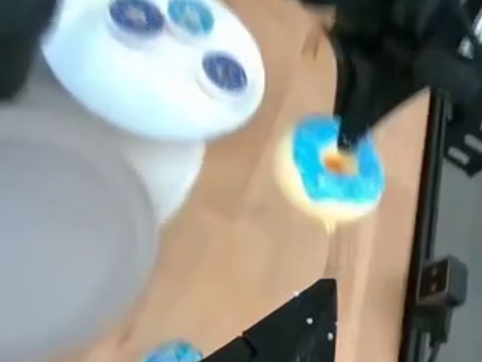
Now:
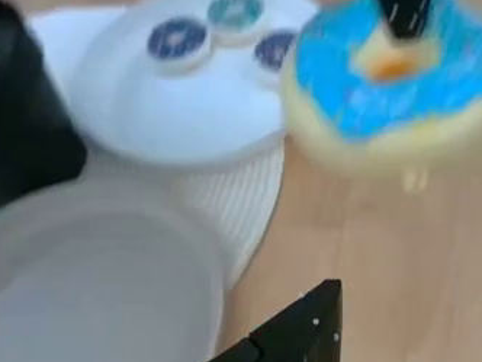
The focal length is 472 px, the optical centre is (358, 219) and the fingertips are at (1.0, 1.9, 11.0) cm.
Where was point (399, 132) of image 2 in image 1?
[334, 204]
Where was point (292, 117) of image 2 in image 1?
[283, 171]
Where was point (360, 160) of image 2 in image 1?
[312, 211]
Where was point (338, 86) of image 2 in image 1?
[312, 166]
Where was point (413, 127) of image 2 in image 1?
[341, 204]
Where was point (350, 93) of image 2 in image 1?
[317, 173]
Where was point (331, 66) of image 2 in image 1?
[311, 153]
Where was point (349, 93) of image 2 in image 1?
[316, 173]
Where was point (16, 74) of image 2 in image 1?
[34, 20]
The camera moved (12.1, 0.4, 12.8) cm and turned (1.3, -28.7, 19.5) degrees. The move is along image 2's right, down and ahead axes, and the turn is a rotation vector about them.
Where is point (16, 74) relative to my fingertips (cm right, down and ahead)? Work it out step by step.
Same point in image 1: (34, 20)
Lens distortion: small
With the camera's turn undone = (34, 20) rotated by (-1.3, 28.7, -19.5) degrees = (274, 129)
Shift in x = 274 - 16 = 258 px
Pixels from centre = 274 - 358 = -84 px
Depth = (focal length × move right - pixels from centre × move ahead) / shift = (472 × 12.1 - (-84) × 12.8) / 258 = (5711.2 - (-1075.2)) / 258 = 6786.4 / 258 = 26.3 cm
Right of the camera ≈ -19.3 cm
Down from the camera ≈ -8.2 cm
Offset = (right, down, depth) - fingertips = (-19.3, -8.2, 26.3) - (1.0, 1.9, 11.0) = (-20.3, -10.1, 15.3) cm
Between the fingers? no
